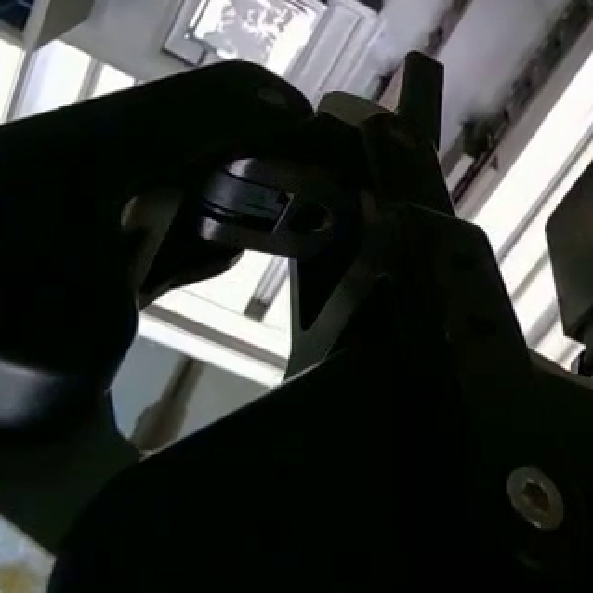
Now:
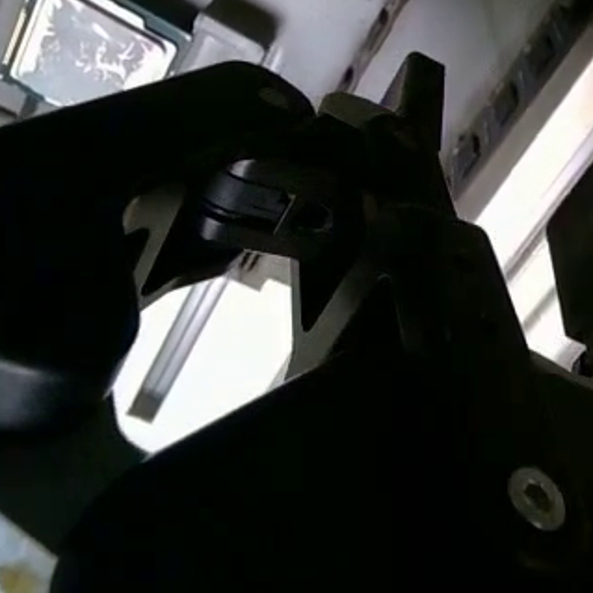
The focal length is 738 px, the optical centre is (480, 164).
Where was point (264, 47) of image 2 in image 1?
[377, 14]
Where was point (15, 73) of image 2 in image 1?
[199, 33]
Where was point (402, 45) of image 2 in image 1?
[474, 13]
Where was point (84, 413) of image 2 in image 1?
on the gripper
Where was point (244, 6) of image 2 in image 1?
out of view
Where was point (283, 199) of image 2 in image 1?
on the gripper
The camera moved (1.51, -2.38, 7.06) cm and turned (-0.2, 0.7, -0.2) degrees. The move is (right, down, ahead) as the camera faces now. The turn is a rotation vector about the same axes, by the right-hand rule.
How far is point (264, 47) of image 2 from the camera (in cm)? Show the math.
Match in image 1: (377, 14)
Lens distortion: small
With the camera's turn undone = (377, 14) rotated by (0.2, -0.7, 0.2) degrees = (368, 11)
Shift in x = 368 − 264 = 104 px
Pixels from centre = 368 − 480 = -112 px
Depth = (focal length × move right − pixels from centre × move ahead) / shift = (738 × 1.51 − (-112) × 7.06) / 104 = (1114.38 − (-790.72)) / 104 = 1905.1 / 104 = 18.3 cm
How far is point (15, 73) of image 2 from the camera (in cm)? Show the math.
Match in image 1: (199, 33)
Lens distortion: small
With the camera's turn undone = (199, 33) rotated by (0.2, -0.7, 0.2) degrees = (189, 29)
Shift in x = 189 − 15 = 174 px
Pixels from centre = 189 − 480 = -291 px
Depth = (focal length × move right − pixels from centre × move ahead) / shift = (738 × 1.51 − (-291) × 7.06) / 174 = (1114.38 − (-2054.46)) / 174 = 3168.84 / 174 = 18.2 cm
